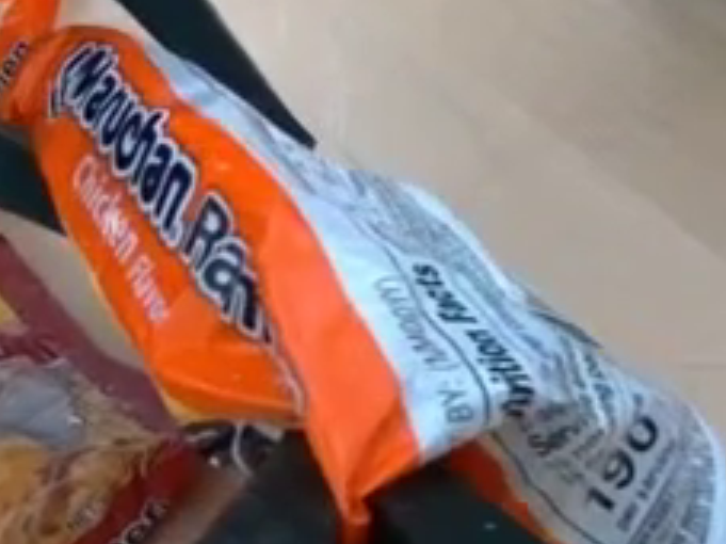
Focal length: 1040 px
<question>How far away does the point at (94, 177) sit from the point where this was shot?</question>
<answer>Depth: 14.2 cm.</answer>
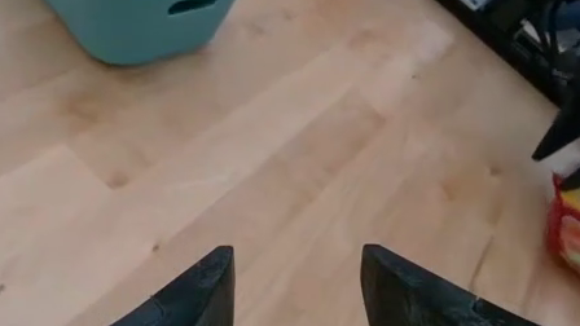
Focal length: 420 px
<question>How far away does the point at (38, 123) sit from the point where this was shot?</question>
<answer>Depth: 25.6 cm.</answer>
